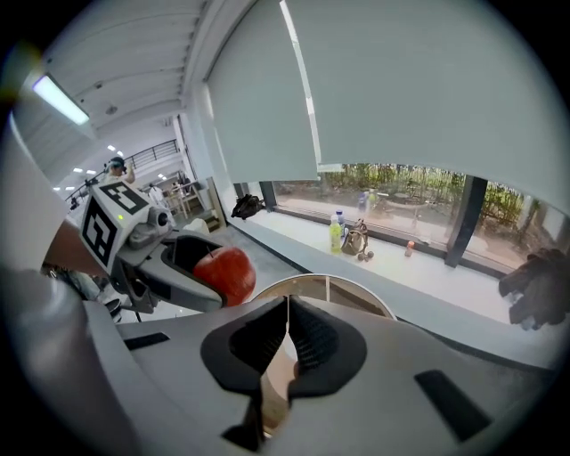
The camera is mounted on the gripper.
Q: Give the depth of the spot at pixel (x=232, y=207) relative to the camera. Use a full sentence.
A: Along the camera's viewing axis, the spot at pixel (x=232, y=207) is 2.56 m out.
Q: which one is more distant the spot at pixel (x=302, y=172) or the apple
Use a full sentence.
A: For the spot at pixel (x=302, y=172) versus the apple, the deeper object is the spot at pixel (x=302, y=172).
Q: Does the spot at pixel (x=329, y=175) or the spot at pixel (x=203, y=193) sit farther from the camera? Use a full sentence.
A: Between the spot at pixel (x=329, y=175) and the spot at pixel (x=203, y=193), the object deeper in the scene is the spot at pixel (x=203, y=193).
